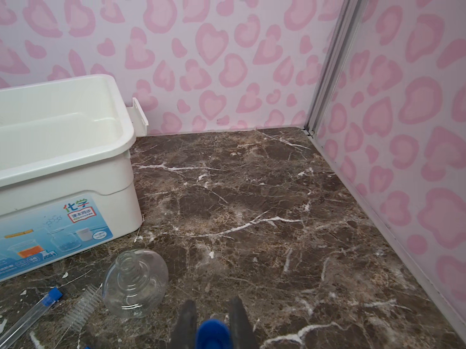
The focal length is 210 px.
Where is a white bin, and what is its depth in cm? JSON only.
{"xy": [21, 170], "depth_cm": 20.2}
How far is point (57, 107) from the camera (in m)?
0.367
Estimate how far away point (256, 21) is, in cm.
46.1
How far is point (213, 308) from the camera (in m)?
0.283
